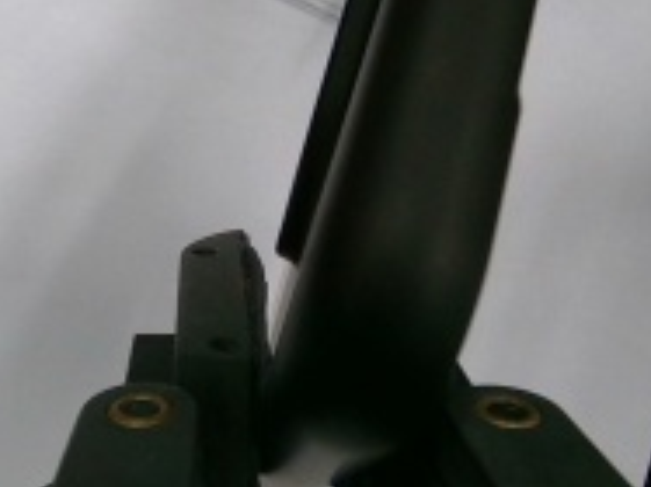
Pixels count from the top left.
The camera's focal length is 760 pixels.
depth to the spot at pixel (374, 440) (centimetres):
7.3
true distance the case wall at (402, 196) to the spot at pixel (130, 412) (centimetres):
3.6
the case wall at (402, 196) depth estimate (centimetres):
6.5
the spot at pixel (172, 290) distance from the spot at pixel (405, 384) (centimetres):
19.4
